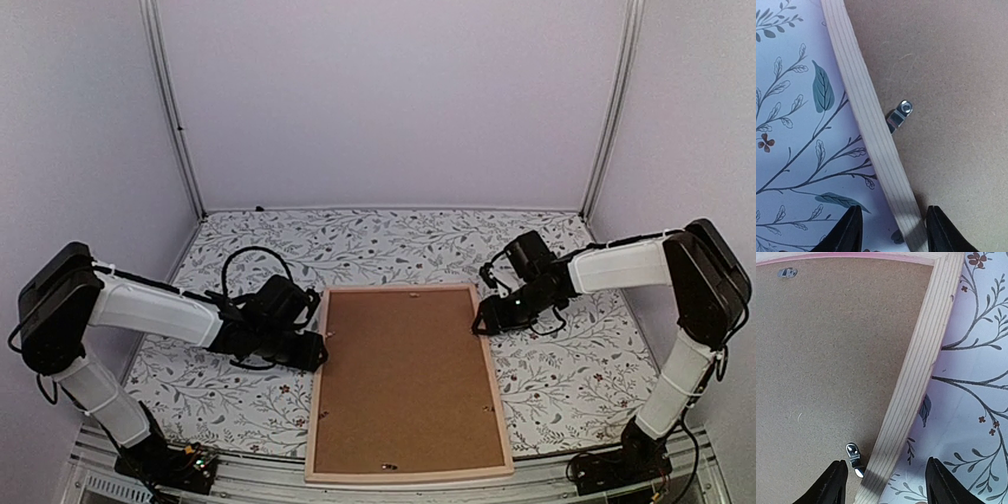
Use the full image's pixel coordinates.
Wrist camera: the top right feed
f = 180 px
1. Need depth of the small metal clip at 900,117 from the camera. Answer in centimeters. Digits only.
10.3
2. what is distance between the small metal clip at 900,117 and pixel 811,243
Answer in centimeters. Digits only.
10.3
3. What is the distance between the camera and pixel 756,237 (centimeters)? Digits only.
9.1
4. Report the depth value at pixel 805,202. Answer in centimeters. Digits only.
10.0
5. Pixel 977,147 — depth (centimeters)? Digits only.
10.8
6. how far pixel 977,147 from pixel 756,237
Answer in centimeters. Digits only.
17.0
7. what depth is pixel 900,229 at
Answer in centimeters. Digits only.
8.9
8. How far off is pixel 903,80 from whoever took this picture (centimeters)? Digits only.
10.7
